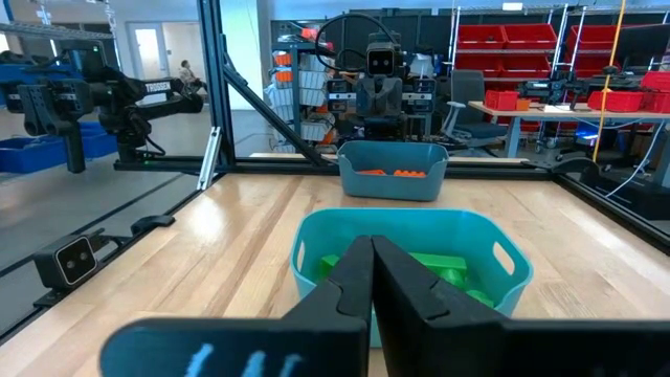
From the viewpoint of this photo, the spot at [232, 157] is 0.77 meters away.
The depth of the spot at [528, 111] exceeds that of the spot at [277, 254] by 2.01 meters.
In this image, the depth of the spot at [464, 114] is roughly 3.73 meters.
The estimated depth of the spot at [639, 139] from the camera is 3.82 meters.
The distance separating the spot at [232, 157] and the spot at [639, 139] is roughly 4.78 meters.
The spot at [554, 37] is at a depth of 4.21 meters.
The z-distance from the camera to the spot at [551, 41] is 4.24 meters.
